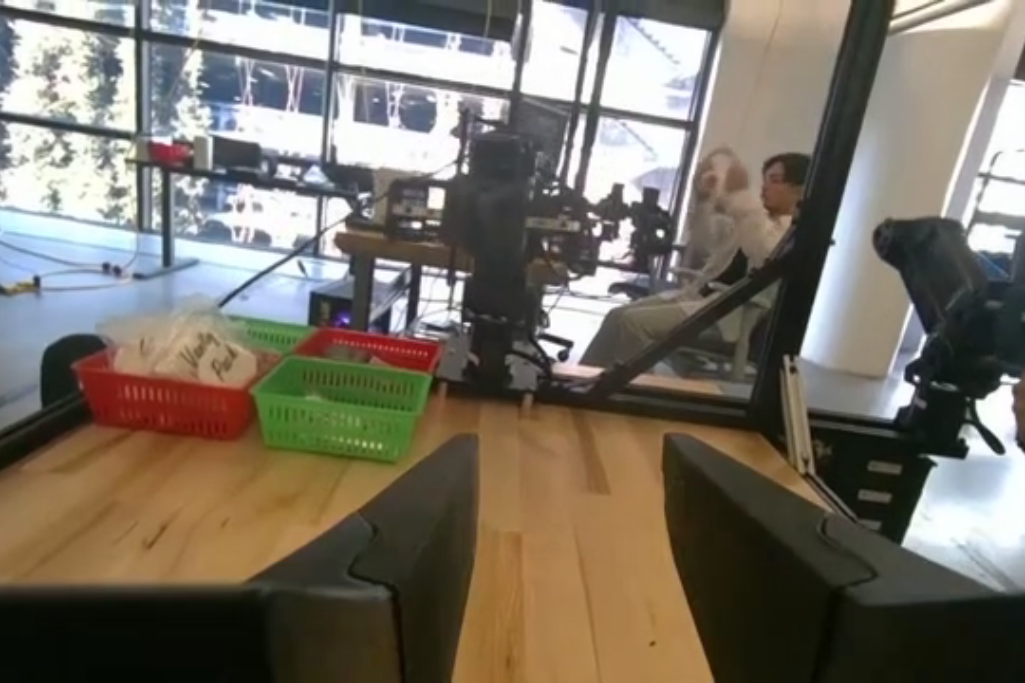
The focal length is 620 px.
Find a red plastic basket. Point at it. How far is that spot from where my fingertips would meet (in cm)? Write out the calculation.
Where the fingertips would meet: pixel (581, 455), depth ≈ 11.0 cm
Red plastic basket: pixel (412, 353), depth ≈ 75.9 cm
Ahead = object depth − fingertip depth = 75.9 − 11.0 = 64.9 cm
Right of the fingertips ≈ -14.7 cm
Down from the fingertips ≈ -1.1 cm
Straight-line distance = √(ahead² + right² + down²) = √(64.9² + (-14.7)² + (-1.1)²) = 66.6 cm
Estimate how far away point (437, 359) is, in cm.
71.8
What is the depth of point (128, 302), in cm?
347.1
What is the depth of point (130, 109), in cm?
394.8
